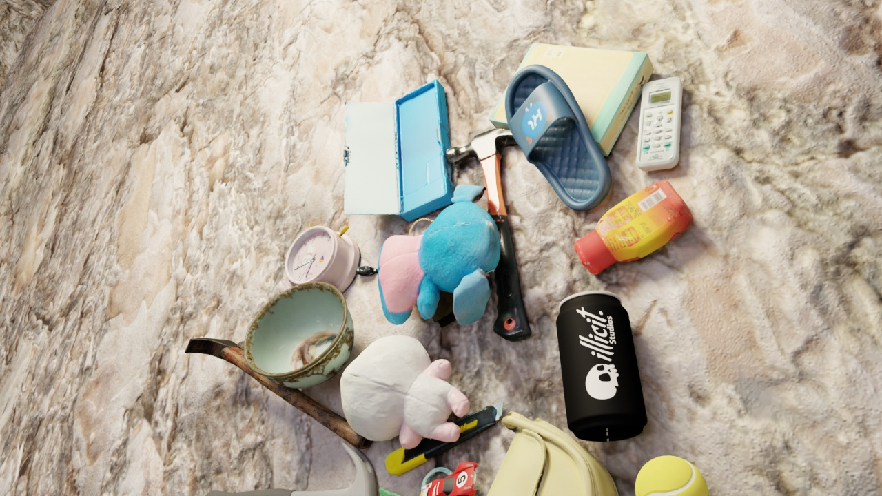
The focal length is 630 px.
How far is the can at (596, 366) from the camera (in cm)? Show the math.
Endpoints: (588, 291), (610, 441)
Real size ≈ 16.3 cm
Size in the image = √((610 − 588)² + (441 − 291)²) = 152 px
Depth = focal length × real size / size in the image = 630 × 16.3 / 152 = 67.6 cm
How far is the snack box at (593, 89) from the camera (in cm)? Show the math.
Endpoints: (517, 68), (638, 99)
Real size ≈ 17.7 cm
Size in the image = √((638 − 517)² + (99 − 68)²) = 125 px
Depth = focal length × real size / size in the image = 630 × 17.7 / 125 = 89.2 cm
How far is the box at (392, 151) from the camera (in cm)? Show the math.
Endpoints: (413, 90), (412, 220)
Real size ≈ 21.0 cm
Size in the image = √((413 − 412)² + (220 − 90)²) = 130 px
Depth = focal length × real size / size in the image = 630 × 21.0 / 130 = 101.8 cm
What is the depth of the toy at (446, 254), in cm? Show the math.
Endpoints: (462, 184), (461, 324)
Real size ≈ 18.5 cm
Size in the image = √((462 − 461)² + (324 − 184)²) = 140 px
Depth = focal length × real size / size in the image = 630 × 18.5 / 140 = 83.2 cm
